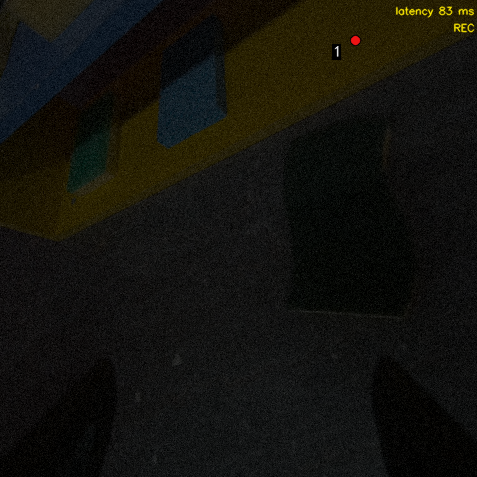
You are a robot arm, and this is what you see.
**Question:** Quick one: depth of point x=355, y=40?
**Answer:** It's about 0.239 m away.

